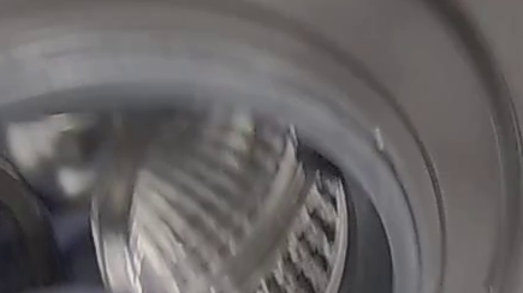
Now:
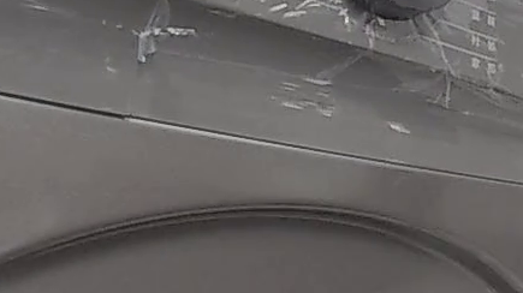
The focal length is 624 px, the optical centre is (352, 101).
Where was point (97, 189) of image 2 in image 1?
out of view
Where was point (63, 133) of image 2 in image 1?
out of view
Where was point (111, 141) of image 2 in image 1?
out of view
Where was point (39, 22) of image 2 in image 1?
out of view
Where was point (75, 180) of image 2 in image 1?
out of view
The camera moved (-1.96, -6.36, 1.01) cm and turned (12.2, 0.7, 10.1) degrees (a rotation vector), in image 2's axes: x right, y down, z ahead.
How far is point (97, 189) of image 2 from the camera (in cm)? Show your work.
Match in image 1: out of view, so can't triangulate
Depth ≈ 18.1 cm
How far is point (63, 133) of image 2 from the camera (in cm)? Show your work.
Match in image 1: out of view, so can't triangulate
Depth ≈ 17.4 cm
